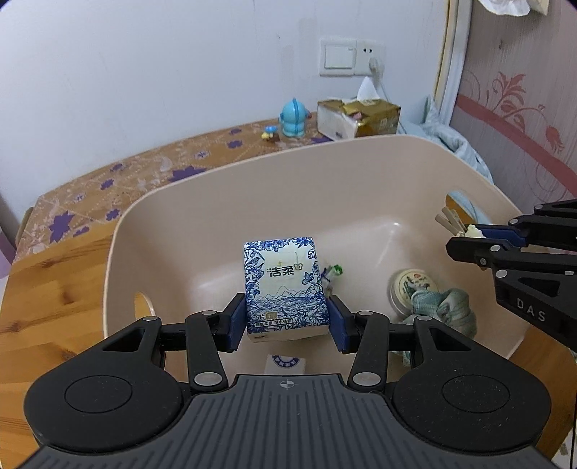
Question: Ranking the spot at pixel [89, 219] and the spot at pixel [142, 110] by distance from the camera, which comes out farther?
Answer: the spot at pixel [142, 110]

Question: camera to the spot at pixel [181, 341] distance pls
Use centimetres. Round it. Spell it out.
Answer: nine centimetres

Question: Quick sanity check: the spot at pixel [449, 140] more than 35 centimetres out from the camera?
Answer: yes

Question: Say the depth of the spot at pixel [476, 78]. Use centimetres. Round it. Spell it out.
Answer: fifty centimetres

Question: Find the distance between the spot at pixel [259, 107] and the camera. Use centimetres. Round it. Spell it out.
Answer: fifty-one centimetres

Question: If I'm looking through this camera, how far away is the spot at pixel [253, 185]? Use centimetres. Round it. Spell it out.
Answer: twenty-two centimetres

